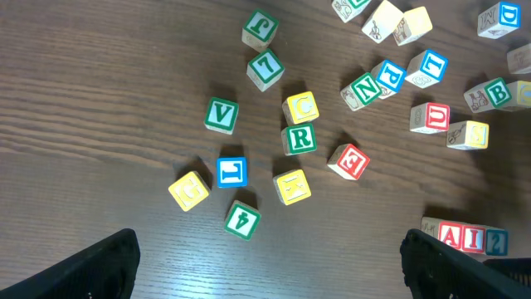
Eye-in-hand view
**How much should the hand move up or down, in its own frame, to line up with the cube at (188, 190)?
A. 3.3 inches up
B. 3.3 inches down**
B

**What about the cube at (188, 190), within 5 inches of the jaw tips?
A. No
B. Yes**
A

